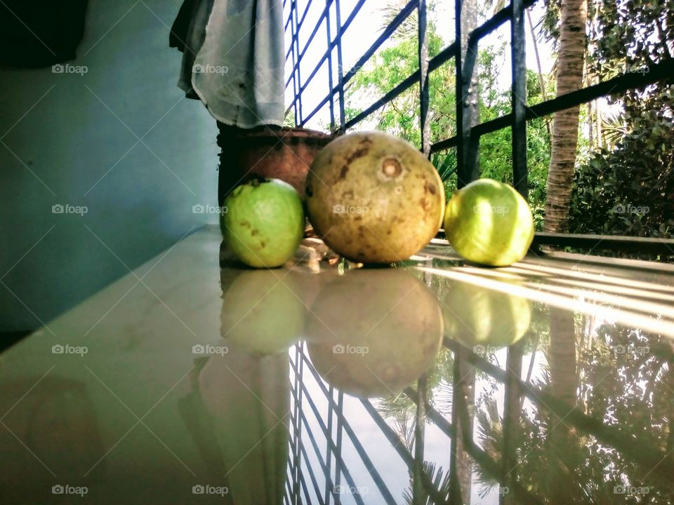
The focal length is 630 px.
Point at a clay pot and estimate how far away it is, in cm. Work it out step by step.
Location: (269, 155)
Edges: (221, 162), (333, 137)
Size in the image = sqrt((333 - 221)^2 + (162 - 137)^2) = 115 px
True size: about 20.0 cm
Depth = focal length * true size / size in the image = 630 * 20.0 / 115 = 109.6 cm
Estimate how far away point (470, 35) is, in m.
0.998
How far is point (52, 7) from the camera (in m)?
1.489
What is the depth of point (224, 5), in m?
1.141
